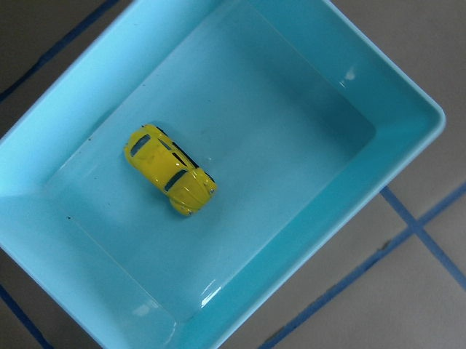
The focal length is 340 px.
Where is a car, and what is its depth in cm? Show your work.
Location: (151, 150)
Edges: (133, 133), (205, 205)
Size in pixels = √((205 - 133)² + (205 - 133)²) = 102 px
Actual size ≈ 10.7 cm
Distance from the camera = focal length · actual size / size in pixels = 340 · 10.7 / 102 = 35.7 cm
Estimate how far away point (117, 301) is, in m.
0.33
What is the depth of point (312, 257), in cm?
36.8
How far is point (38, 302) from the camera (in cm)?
37.8
